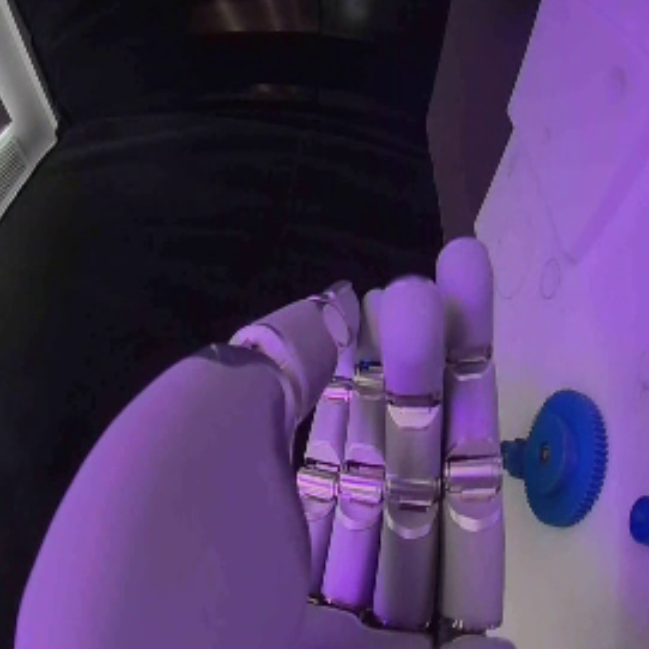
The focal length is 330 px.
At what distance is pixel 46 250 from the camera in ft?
2.554

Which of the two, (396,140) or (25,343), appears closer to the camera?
(25,343)

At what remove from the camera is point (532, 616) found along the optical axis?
0.466ft

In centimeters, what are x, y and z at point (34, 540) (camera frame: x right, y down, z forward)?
(-58.4, 33.0, 42.1)

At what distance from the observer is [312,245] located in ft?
2.659

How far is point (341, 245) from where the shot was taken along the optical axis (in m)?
0.820

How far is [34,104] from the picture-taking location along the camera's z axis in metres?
0.941

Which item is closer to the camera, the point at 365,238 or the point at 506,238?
the point at 506,238

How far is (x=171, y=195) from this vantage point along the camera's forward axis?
0.877m

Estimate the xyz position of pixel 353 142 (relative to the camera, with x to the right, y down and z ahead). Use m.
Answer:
(0.103, -0.465, 1.016)

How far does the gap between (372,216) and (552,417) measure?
0.760 m

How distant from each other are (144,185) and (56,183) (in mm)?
444

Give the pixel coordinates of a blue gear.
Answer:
(566, 458)

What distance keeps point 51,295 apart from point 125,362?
1.143ft

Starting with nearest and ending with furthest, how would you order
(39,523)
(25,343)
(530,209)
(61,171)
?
(530,209)
(39,523)
(25,343)
(61,171)

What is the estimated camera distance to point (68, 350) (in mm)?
628

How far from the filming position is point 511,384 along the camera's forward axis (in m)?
0.240

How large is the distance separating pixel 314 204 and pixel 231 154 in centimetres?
32.0
